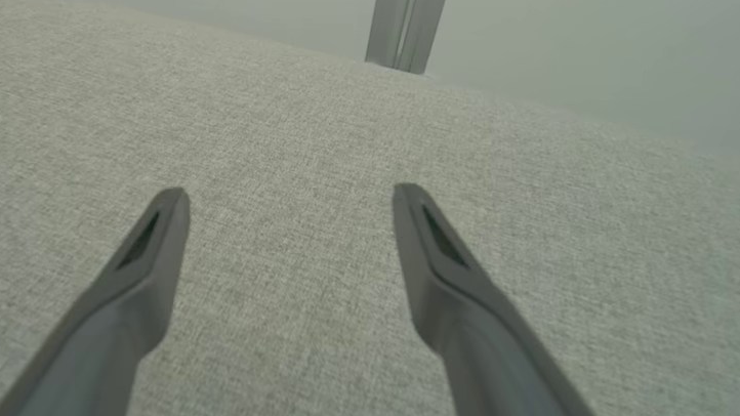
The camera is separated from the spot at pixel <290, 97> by 25 cm.
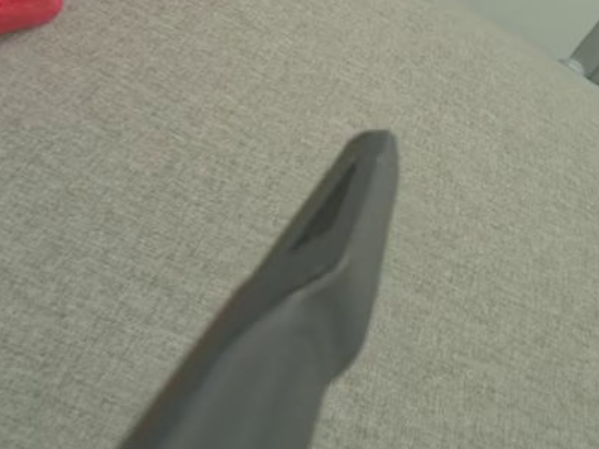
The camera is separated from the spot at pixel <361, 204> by 9 cm.
